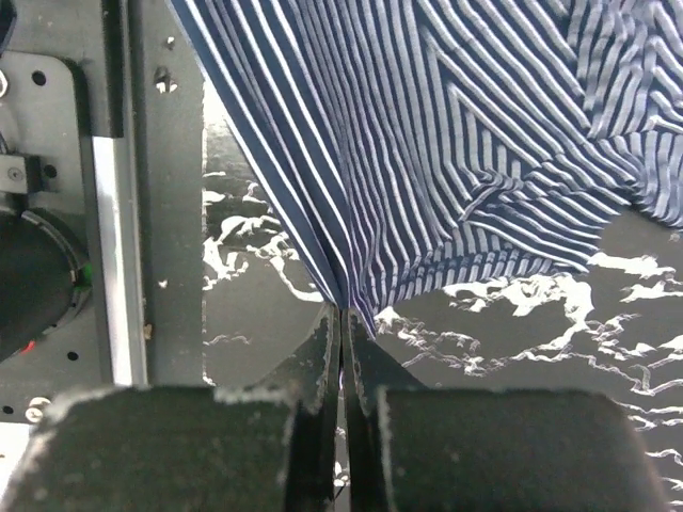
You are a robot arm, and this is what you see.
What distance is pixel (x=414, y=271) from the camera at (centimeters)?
22.1 centimeters.
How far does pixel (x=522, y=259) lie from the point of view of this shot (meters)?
0.222 meters.
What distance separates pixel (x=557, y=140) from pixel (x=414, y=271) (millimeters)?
95 millimeters.
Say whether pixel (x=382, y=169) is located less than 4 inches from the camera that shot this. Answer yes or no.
No.
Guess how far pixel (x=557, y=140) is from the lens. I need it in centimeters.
20.2 centimeters.
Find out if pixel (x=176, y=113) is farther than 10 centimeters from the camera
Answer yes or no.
Yes.
